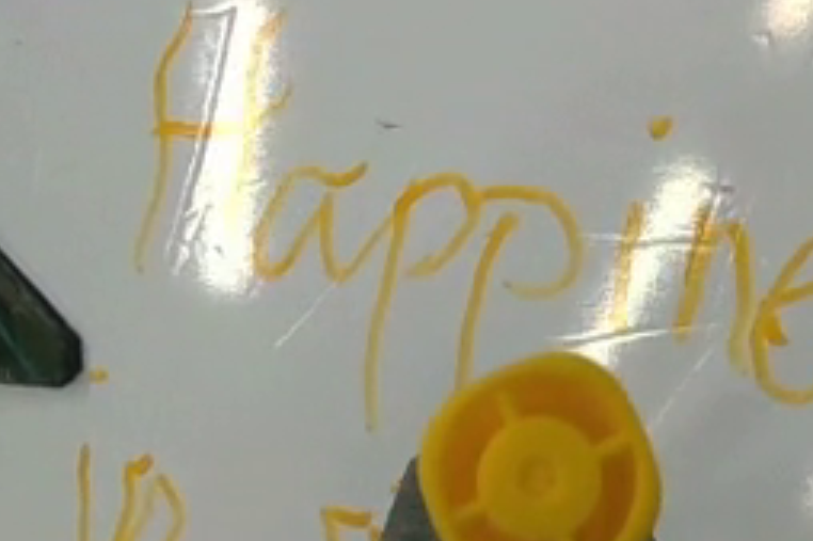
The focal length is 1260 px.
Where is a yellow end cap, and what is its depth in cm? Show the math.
Pixel: (539, 465)
Edges: (431, 515), (656, 483)
Size in pixels = √((656 - 431)² + (515 - 483)²) = 227 px
True size ≈ 1.5 cm
Distance from the camera = focal length · true size / size in pixels = 1260 · 1.5 / 227 = 8.3 cm
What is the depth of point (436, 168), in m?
0.26
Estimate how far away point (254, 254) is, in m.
0.28
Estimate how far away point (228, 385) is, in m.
0.29
